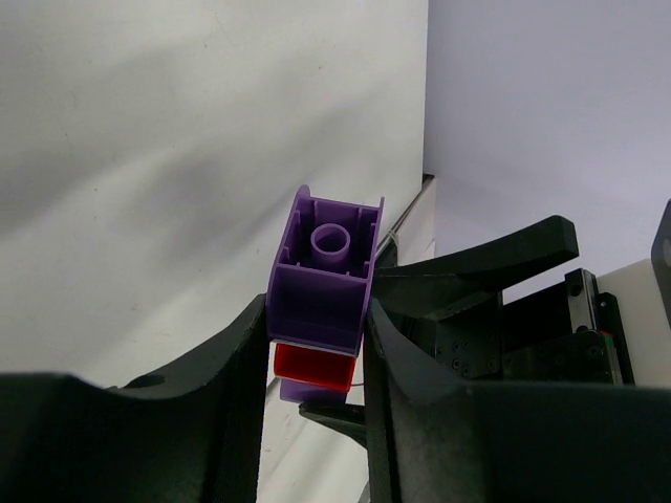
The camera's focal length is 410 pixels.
> At what distance from the camera does the surface at x=263, y=468 appear? No need to be exact. Tell me briefly.
16 inches, roughly.
> At what distance from the camera does the surface at x=117, y=304 appear? No need to be exact. Tell me briefly.
9 inches, roughly.
> At what distance from the camera does the surface at x=161, y=485 appear? No need to be exact. Tell me briefly.
2 inches, roughly.
> At what distance from the camera does the surface at x=561, y=20 appear? No need to be exact. Tell me briefly.
19 inches, roughly.
> At what distance from the camera does the surface at x=129, y=217 appear? No need to be exact. Tell me briefly.
8 inches, roughly.
> At what distance from the camera does the surface at x=518, y=371 appear? No need to be exact. Tell me briefly.
7 inches, roughly.
> Report the depth value at the surface at x=115, y=78. No need to be exact. Answer in a sentence.
The depth is 8 inches.
